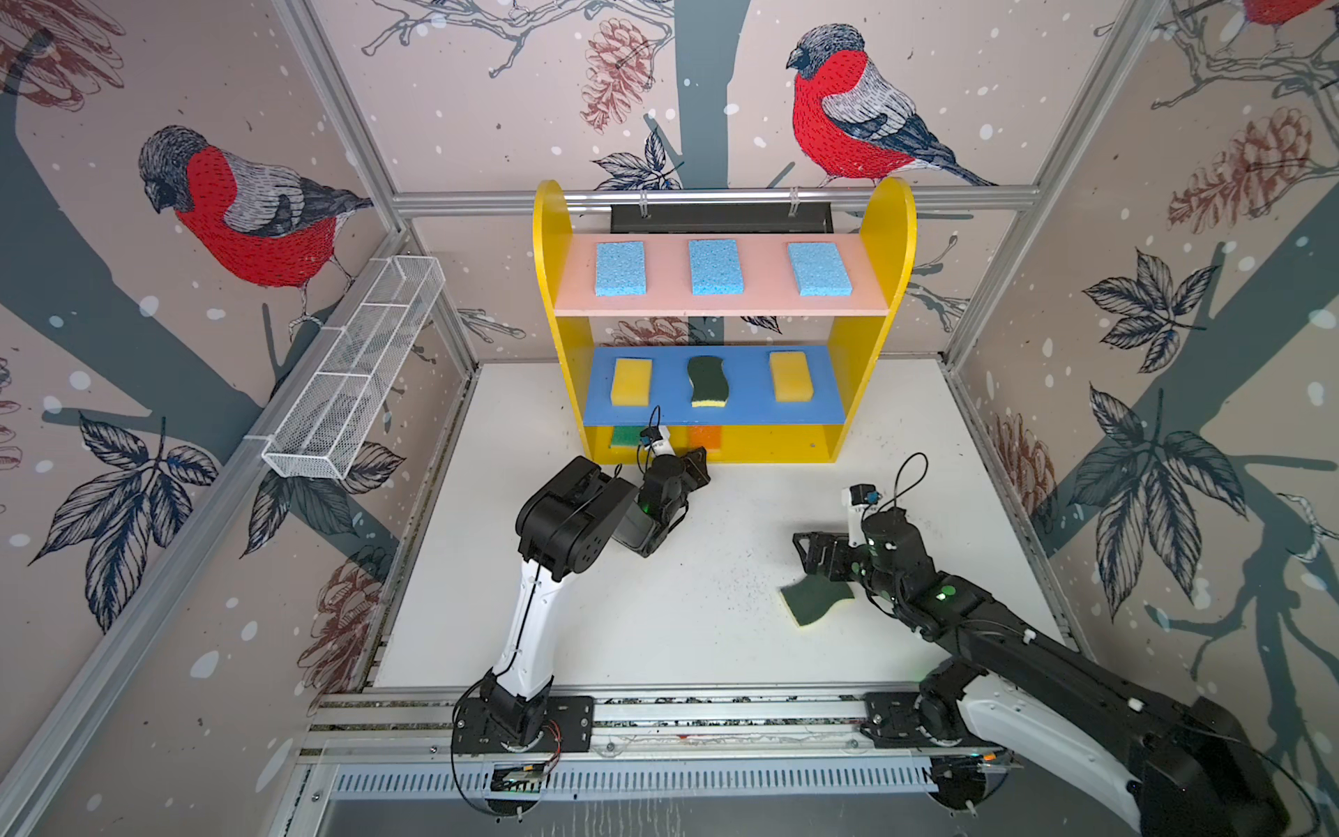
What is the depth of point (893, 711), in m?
0.750
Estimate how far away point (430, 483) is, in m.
1.079
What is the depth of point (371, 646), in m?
0.874
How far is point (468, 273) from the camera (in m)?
1.088
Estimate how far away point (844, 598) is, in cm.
84.9
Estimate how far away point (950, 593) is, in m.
0.609
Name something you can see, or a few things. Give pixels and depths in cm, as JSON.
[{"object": "yellow sponge on scourers", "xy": [792, 379], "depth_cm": 97.7}, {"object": "white wire mesh basket", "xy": [387, 310], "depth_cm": 89.0}]
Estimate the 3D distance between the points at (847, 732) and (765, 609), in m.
0.204
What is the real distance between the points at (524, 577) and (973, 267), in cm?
106.4
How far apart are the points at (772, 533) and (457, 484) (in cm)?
63.3
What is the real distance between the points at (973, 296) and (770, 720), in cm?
95.7
